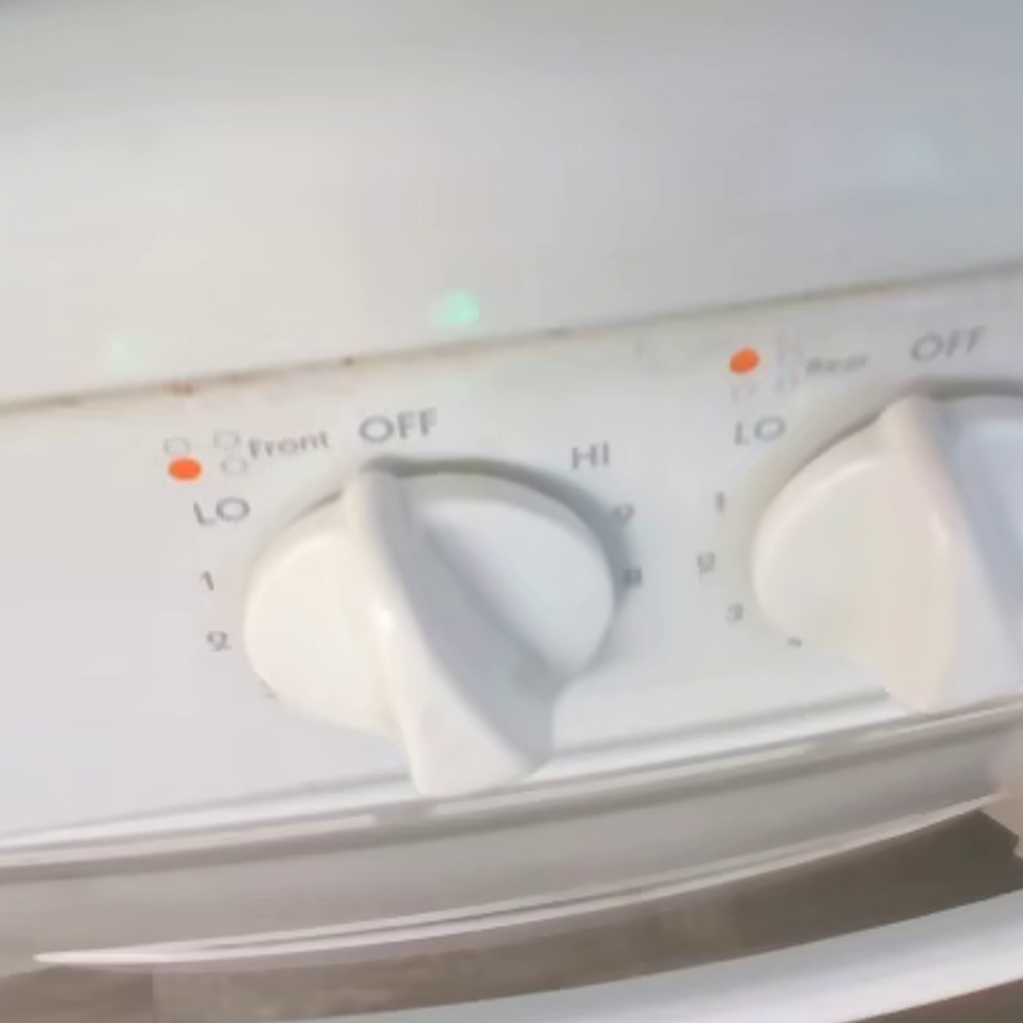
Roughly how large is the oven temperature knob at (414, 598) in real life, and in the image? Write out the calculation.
Actual size ~ 4.3 cm
Opposite edges: (300, 522), (557, 692)
Size in pixels = sqrt((557 - 300)**2 + (692 - 522)**2) = 308 px
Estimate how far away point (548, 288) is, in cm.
17.5
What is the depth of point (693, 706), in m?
0.250
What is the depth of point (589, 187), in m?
0.166
